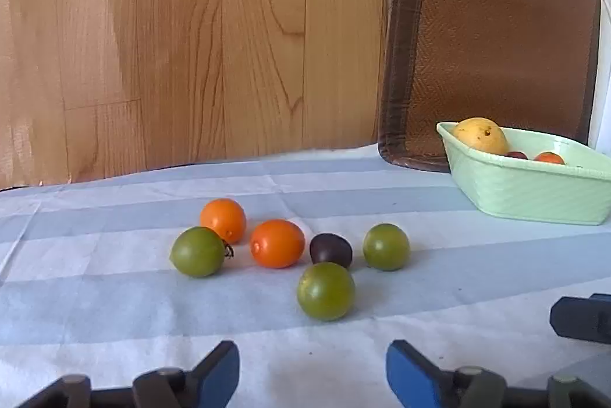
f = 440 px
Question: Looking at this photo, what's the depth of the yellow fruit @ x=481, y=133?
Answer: about 40.2 centimetres

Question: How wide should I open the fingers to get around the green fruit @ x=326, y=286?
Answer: about 2.8 centimetres

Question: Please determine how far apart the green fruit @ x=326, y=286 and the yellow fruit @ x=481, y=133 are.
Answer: about 28.4 centimetres

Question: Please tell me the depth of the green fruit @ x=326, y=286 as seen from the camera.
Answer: about 20.7 centimetres

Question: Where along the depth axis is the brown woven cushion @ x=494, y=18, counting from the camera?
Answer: about 46.1 centimetres

